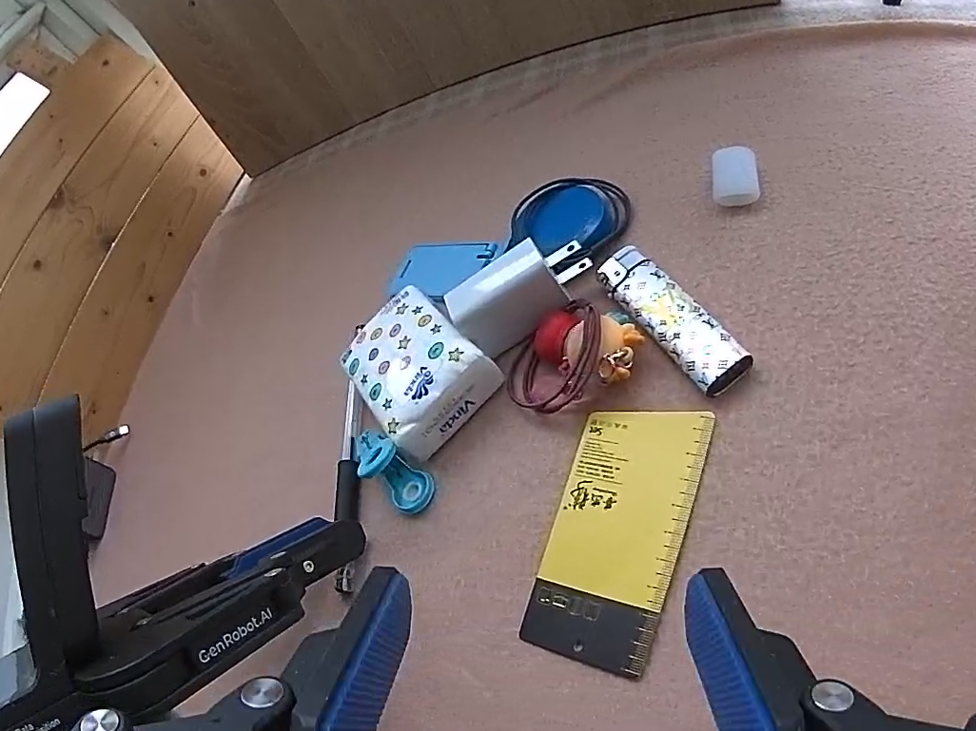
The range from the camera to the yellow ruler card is 20.5 cm.
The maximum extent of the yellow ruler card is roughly 9.5 cm.
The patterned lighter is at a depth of 22.0 cm.
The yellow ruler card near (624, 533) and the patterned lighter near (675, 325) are 8.1 cm apart.
